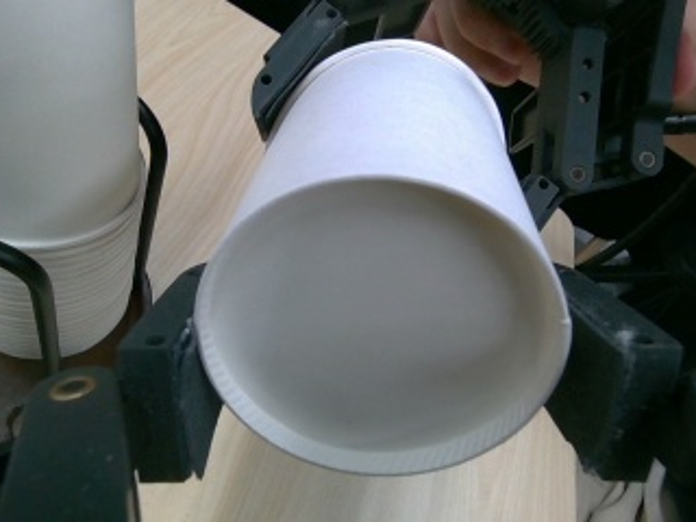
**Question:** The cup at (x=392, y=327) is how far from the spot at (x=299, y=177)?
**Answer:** approx. 0.028 metres

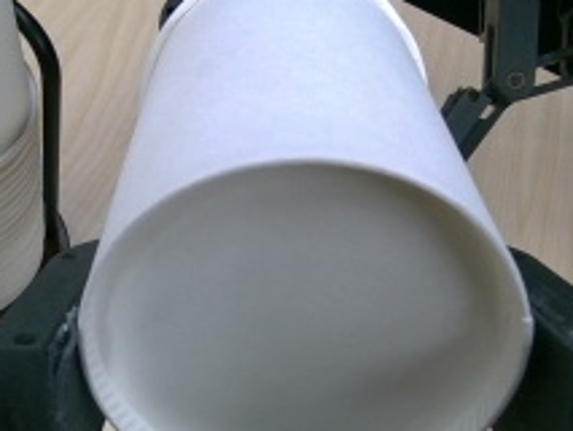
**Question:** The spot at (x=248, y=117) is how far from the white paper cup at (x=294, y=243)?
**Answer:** approx. 0.016 metres

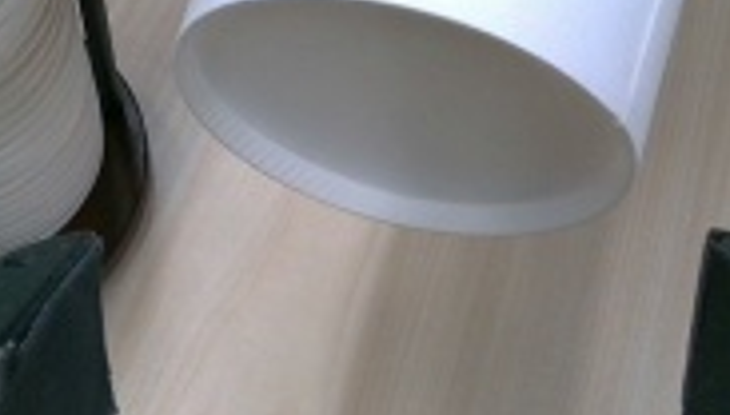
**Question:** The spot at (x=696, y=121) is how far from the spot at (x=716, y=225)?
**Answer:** approx. 0.038 metres

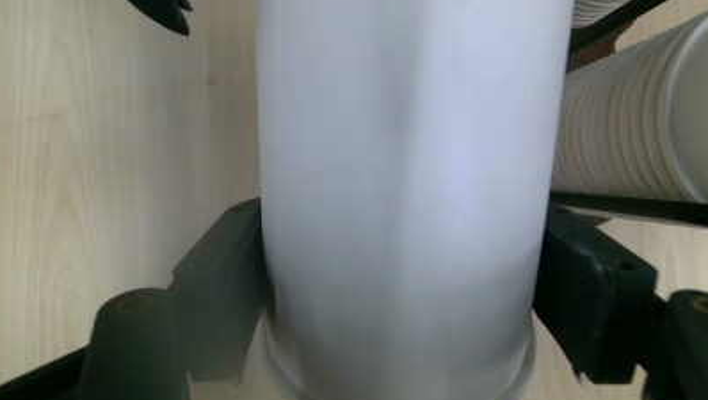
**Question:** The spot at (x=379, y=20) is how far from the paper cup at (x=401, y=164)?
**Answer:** approx. 0.022 metres

